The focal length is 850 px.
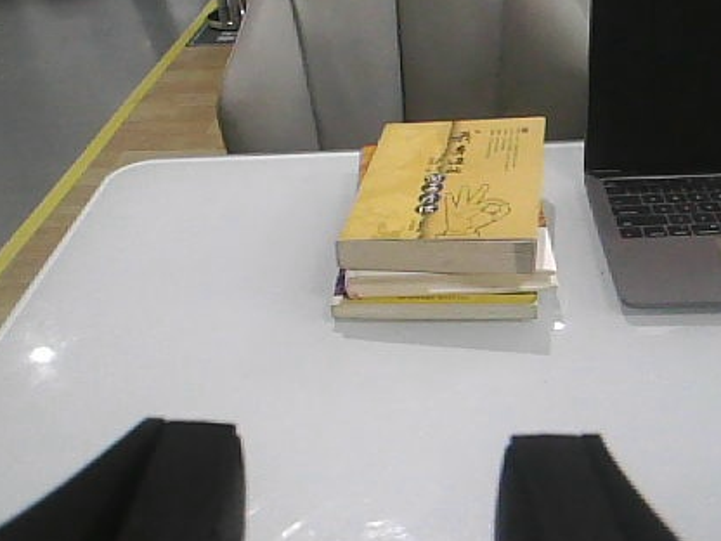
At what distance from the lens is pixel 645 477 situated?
48.8cm

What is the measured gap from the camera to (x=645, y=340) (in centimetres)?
59.1

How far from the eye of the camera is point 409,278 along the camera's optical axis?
2.047 feet

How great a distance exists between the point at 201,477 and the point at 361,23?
42.02 inches

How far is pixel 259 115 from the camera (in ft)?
3.444

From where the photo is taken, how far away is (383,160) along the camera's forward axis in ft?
2.376

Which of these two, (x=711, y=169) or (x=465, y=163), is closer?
(x=465, y=163)

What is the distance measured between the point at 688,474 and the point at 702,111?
391 millimetres

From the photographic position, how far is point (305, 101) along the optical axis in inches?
43.65

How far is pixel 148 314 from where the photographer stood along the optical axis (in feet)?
2.197

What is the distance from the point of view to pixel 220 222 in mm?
785

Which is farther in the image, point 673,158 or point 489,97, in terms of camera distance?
point 489,97

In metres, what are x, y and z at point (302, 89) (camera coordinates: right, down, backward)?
(-0.074, -0.233, -1.101)

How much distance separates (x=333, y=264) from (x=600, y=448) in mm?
607

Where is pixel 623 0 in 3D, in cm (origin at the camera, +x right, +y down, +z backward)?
(22.3, -22.8, -72.5)

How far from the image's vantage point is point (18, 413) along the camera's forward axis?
0.584 m

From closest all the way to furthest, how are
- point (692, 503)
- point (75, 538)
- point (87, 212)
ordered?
point (75, 538), point (692, 503), point (87, 212)

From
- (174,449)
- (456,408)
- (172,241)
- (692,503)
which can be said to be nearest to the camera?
(174,449)

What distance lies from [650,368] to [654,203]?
21.4cm

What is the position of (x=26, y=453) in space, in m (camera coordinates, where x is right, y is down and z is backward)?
(-0.213, 0.117, -0.549)

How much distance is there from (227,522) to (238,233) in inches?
26.70

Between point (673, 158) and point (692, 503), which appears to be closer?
point (692, 503)

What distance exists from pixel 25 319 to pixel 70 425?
14.6 cm
